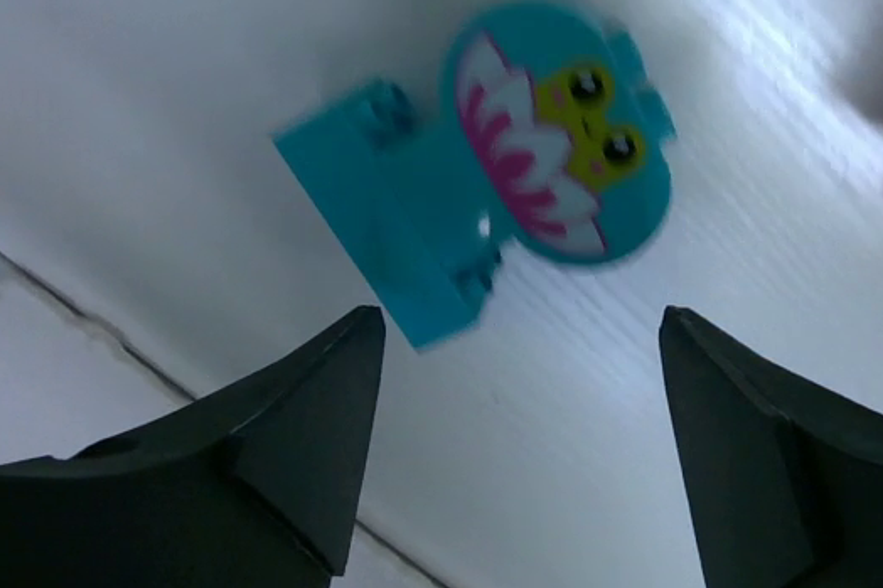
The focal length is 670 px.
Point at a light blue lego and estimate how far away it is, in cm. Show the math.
Position in the image: (541, 155)
Edges: (352, 255), (645, 79)
Span in pixels = sqrt((645 - 352)^2 + (255 - 79)^2) = 342 px
Real span ≈ 7.9 cm
Distance = focal length * real span / span in pixels = 670 * 7.9 / 342 = 15.5 cm
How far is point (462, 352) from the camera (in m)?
0.202
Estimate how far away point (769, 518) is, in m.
0.085
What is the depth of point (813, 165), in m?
0.169
